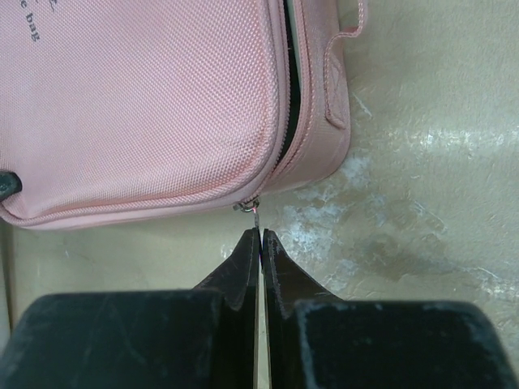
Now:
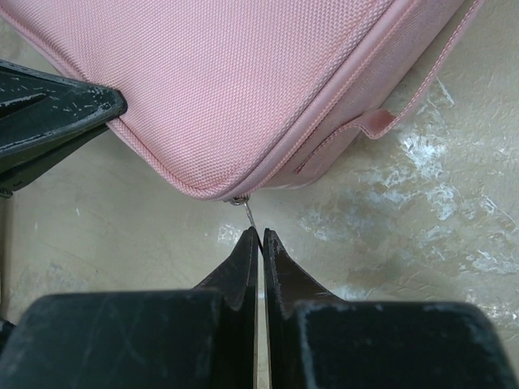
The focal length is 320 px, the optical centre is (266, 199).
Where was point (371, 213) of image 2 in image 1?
[314, 228]
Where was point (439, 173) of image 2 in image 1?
[368, 182]
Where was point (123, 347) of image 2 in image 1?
on the gripper
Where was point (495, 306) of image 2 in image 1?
hidden
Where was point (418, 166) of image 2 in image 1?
[349, 178]
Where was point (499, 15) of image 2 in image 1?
[398, 30]
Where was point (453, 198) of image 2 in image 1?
[384, 205]
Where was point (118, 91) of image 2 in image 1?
moved
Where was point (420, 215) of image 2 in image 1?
[357, 224]
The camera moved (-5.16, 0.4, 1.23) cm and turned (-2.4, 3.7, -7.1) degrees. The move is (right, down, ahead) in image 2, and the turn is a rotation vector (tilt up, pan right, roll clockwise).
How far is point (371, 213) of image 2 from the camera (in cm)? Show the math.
Match in image 1: (314, 228)
Lens distortion: small
Without the rotation = (314, 228) rotated by (2.4, -3.7, 7.1) degrees = (290, 219)
Shift in x = 290 - 371 = -81 px
Pixels from centre = 290 - 266 = 24 px
Depth = (focal length * move right - pixels from centre * move ahead) / shift = (320 * (-5.16) - 24 * 1.23) / (-81) = (-1651.2 - 29.52) / (-81) = -1680.72 / (-81) = 20.7 cm
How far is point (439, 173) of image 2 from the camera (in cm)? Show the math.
Match in image 1: (368, 182)
Lens distortion: small
Without the rotation = (368, 182) rotated by (2.4, -3.7, 7.1) degrees = (348, 180)
Shift in x = 348 - 439 = -91 px
Pixels from centre = 348 - 266 = 82 px
Depth = (focal length * move right - pixels from centre * move ahead) / shift = (320 * (-5.16) - 82 * 1.23) / (-91) = (-1651.2 - 100.86) / (-91) = -1752.06 / (-91) = 19.3 cm
